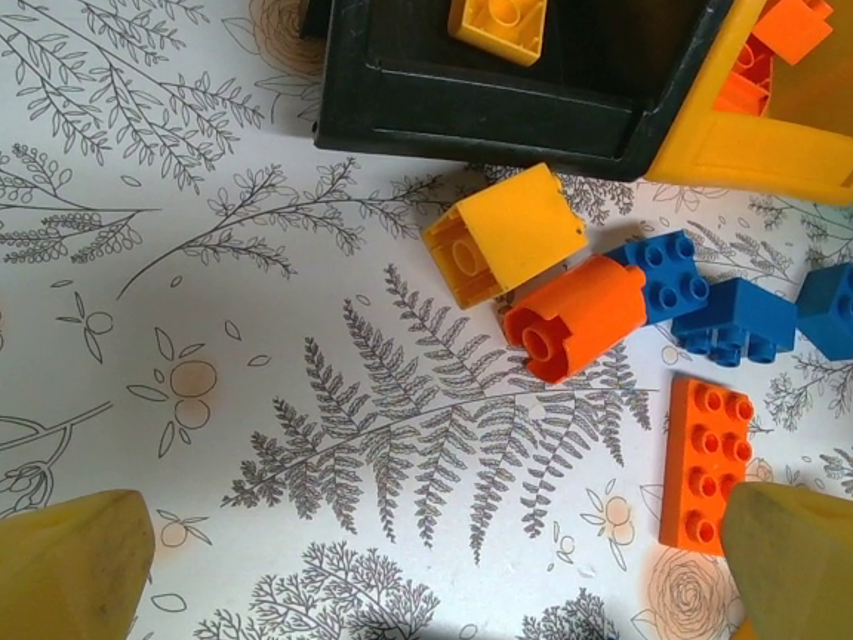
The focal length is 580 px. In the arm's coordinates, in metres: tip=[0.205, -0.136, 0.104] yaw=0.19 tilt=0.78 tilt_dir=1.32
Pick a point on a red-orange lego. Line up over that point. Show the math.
Red-orange lego: pixel (708, 448)
Spot straight below the gripper: (320, 481)
Offset right in the picture: about 0.146 m
Offset up in the picture: about 0.008 m
Picture right, in the arm's axes = (cos(yaw), sin(yaw)) = (cos(0.19), sin(0.19)) = (0.982, 0.189)
Picture up, in the arm's axes = (-sin(yaw), cos(yaw)) = (-0.189, 0.982)
Move = offset right * picture right + offset up * picture up = 0.146 * (0.982, 0.189) + 0.008 * (-0.189, 0.982) = (0.142, 0.035) m
Goal = tip + move = (0.205, -0.136) + (0.142, 0.035) = (0.347, -0.101) m
Length of the move = sqrt(0.142^2 + 0.035^2) = 0.146 m
Lined up to begin with (within 0.02 m)? 0.146 >= 0.02, so no
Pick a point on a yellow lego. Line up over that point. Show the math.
Yellow lego: pixel (514, 230)
Spot straight below the gripper: (320, 481)
Offset right in the picture: about 0.052 m
Offset up in the picture: about 0.076 m
Picture right, in the arm's axes = (cos(yaw), sin(yaw)) = (cos(0.19), sin(0.19)) = (0.982, 0.189)
Picture up, in the arm's axes = (-sin(yaw), cos(yaw)) = (-0.189, 0.982)
Move = offset right * picture right + offset up * picture up = 0.052 * (0.982, 0.189) + 0.076 * (-0.189, 0.982) = (0.037, 0.084) m
Goal = tip + move = (0.205, -0.136) + (0.037, 0.084) = (0.242, -0.052) m
Length of the move = sqrt(0.037^2 + 0.084^2) = 0.092 m
Lined up to begin with (within 0.02 m)? 0.092 >= 0.02, so no
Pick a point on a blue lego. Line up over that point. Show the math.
Blue lego: pixel (676, 289)
Spot straight below the gripper: (320, 481)
Offset right in the picture: about 0.129 m
Offset up in the picture: about 0.066 m
Picture right, in the arm's axes = (cos(yaw), sin(yaw)) = (cos(0.19), sin(0.19)) = (0.982, 0.189)
Picture up, in the arm's axes = (-sin(yaw), cos(yaw)) = (-0.189, 0.982)
Move = offset right * picture right + offset up * picture up = 0.129 * (0.982, 0.189) + 0.066 * (-0.189, 0.982) = (0.114, 0.089) m
Goal = tip + move = (0.205, -0.136) + (0.114, 0.089) = (0.319, -0.047) m
Length of the move = sqrt(0.114^2 + 0.089^2) = 0.145 m
Lined up to begin with (within 0.02 m)? 0.145 >= 0.02, so no
